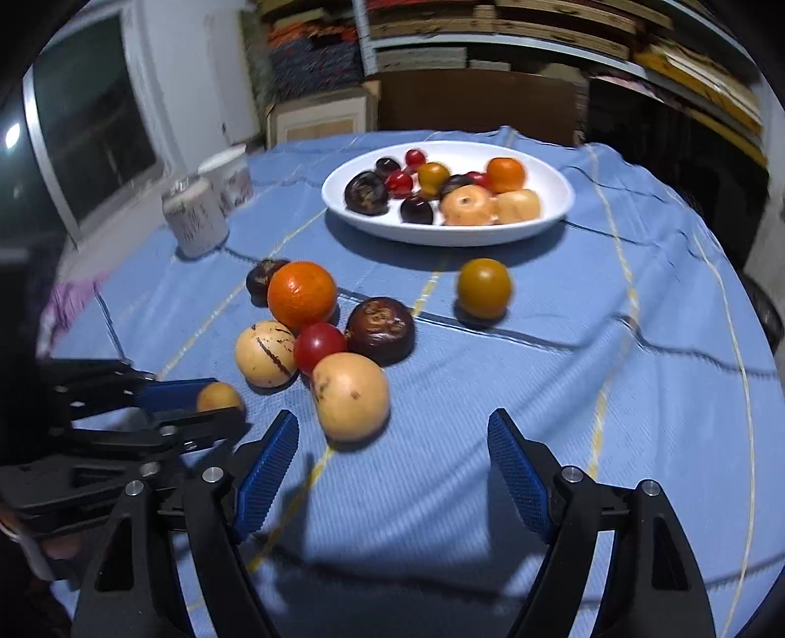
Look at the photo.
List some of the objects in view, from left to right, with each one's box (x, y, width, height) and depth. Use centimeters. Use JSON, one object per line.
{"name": "white cup", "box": [198, 144, 55, 70], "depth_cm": 30.7}
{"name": "pale yellow round fruit", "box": [235, 321, 62, 67], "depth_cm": 15.4}
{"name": "dark brown round fruit", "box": [246, 259, 43, 48], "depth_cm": 20.8}
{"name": "red cherry tomato", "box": [293, 323, 54, 53], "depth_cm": 15.6}
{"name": "pale yellow round fruit", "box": [311, 352, 79, 90], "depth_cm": 12.7}
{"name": "white oval plate", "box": [321, 141, 254, 106], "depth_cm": 25.1}
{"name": "dark brown round fruit", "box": [344, 171, 45, 44], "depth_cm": 25.9}
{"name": "dark brown round fruit", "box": [345, 297, 70, 69], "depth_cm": 16.6}
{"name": "dark brown round fruit", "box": [375, 157, 26, 23], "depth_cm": 31.8}
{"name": "red cherry tomato", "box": [385, 170, 29, 28], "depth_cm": 28.1}
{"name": "dark brown round fruit", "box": [400, 195, 34, 30], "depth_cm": 23.2}
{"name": "red cherry tomato", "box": [405, 149, 22, 17], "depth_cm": 32.7}
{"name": "dark brown round fruit", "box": [440, 175, 34, 25], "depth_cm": 25.4}
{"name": "pale yellow round fruit", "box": [440, 185, 57, 41], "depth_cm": 21.9}
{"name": "red cherry tomato", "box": [466, 171, 27, 21], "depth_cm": 26.5}
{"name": "pale yellow round fruit", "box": [496, 189, 45, 35], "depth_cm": 20.9}

